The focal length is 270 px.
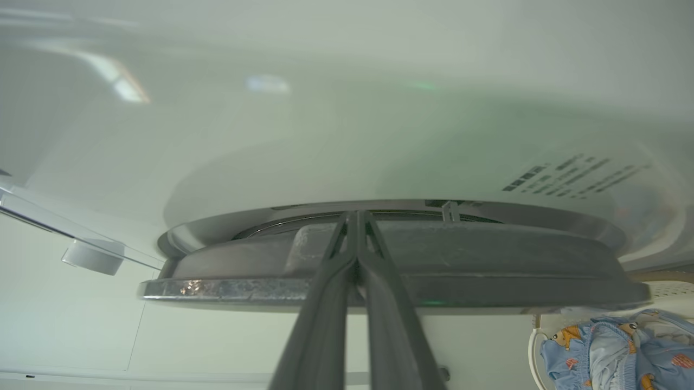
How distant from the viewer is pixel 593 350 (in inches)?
14.53
